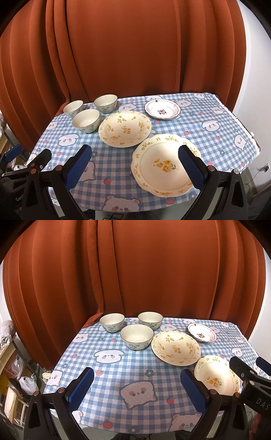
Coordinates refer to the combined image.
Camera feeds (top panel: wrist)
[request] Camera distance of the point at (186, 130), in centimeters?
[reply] 39.7 centimeters
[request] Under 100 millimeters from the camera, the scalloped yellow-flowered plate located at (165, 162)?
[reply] no
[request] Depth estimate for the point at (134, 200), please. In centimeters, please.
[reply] 20.7 centimeters
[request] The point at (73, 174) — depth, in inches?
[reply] 2.6 inches
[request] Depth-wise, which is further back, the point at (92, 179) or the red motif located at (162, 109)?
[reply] the red motif located at (162, 109)
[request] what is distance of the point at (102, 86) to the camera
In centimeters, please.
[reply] 59.3 centimeters
